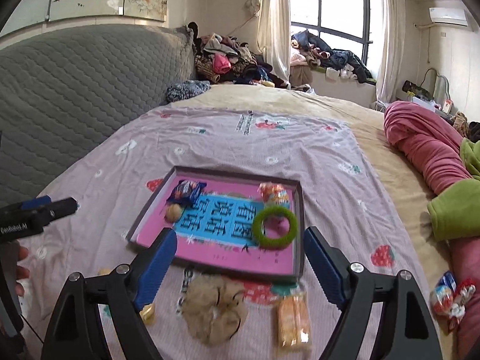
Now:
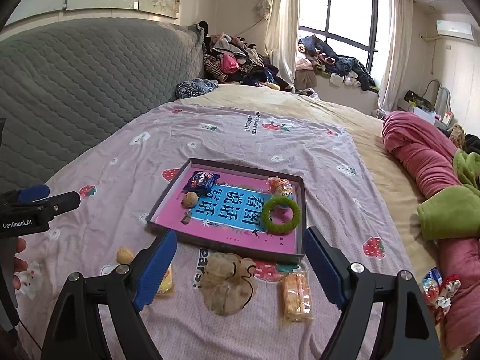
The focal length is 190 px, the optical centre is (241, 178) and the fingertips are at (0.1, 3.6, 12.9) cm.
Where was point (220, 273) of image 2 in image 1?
[202, 301]
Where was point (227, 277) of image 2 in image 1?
[211, 305]
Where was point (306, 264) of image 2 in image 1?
[306, 282]
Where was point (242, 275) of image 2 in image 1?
[228, 303]
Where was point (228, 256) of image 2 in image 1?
[214, 278]
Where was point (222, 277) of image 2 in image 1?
[204, 306]
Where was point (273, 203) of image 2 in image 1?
[266, 213]
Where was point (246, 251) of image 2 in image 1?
[235, 270]
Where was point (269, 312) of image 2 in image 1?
[261, 342]
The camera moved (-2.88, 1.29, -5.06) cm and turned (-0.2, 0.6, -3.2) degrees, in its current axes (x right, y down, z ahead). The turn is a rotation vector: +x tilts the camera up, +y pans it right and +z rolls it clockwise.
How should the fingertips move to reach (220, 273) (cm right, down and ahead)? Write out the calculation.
Match in image 1: (202, 301)
Lens distortion: too large to triangulate
Depth by eye: about 24.7 cm
Right of the camera: about -3.0 cm
Down from the camera: about 13.7 cm
From the fingertips = (right, down, depth) - fingertips = (-3.0, 13.7, 24.7) - (0.1, 3.6, 12.9) = (-3.1, 10.1, 11.8) cm
Would the fingertips close on that exact spot? no
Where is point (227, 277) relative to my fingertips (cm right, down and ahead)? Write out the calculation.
Match in image 1: (211, 305)
Lens distortion: too large to triangulate
Depth by eye: about 24.5 cm
Right of the camera: about -1.9 cm
Down from the camera: about 14.2 cm
From the fingertips = (right, down, depth) - fingertips = (-1.9, 14.2, 24.5) - (0.1, 3.6, 12.9) = (-2.0, 10.6, 11.6) cm
Would the fingertips close on that exact spot? no
